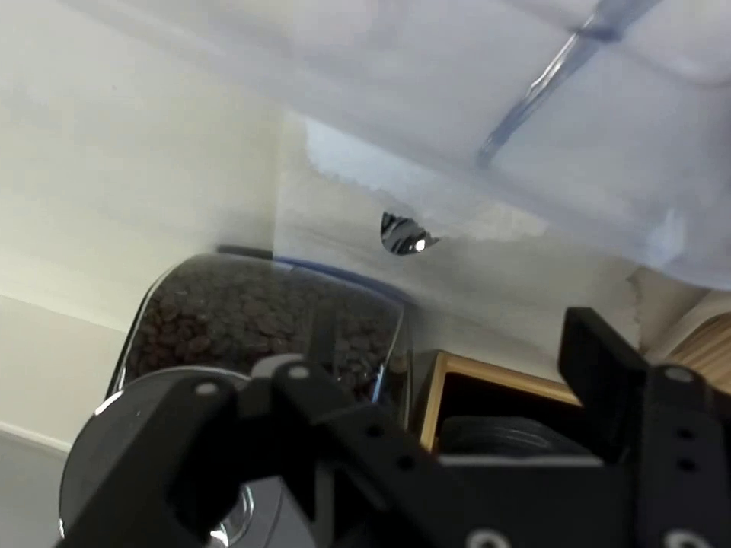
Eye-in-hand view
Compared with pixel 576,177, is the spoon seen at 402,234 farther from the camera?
Yes.
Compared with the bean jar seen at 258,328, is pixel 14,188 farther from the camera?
Yes.
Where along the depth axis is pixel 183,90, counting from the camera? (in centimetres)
26.1
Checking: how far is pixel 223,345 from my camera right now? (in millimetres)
265
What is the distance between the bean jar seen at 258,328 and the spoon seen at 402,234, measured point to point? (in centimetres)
8.5
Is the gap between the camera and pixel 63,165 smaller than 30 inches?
Yes.
